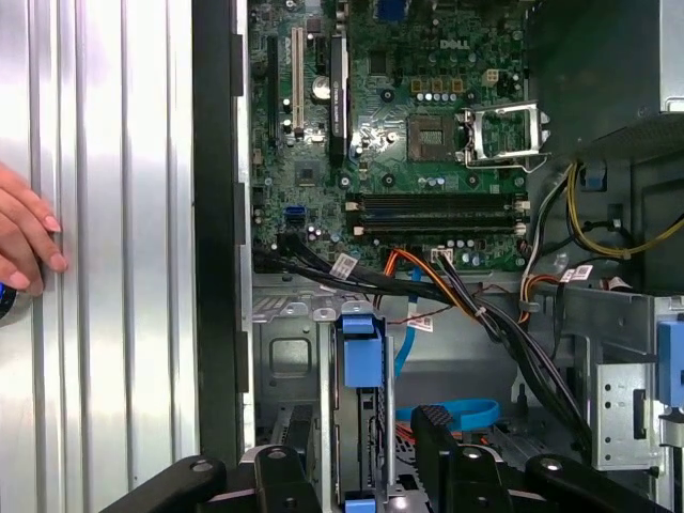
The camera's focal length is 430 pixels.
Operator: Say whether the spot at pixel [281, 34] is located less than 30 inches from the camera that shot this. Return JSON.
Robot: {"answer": true}
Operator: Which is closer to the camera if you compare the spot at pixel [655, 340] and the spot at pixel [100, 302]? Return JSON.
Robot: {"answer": "spot at pixel [655, 340]"}
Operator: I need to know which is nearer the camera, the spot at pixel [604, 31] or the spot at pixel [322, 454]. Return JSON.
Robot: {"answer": "spot at pixel [322, 454]"}
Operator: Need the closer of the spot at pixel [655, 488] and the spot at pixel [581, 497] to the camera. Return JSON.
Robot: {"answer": "spot at pixel [581, 497]"}
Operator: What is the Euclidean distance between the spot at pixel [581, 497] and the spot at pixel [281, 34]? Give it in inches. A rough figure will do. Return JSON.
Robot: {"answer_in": 15}
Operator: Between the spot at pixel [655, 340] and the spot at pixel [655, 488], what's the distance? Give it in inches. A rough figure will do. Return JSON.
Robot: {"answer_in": 3}
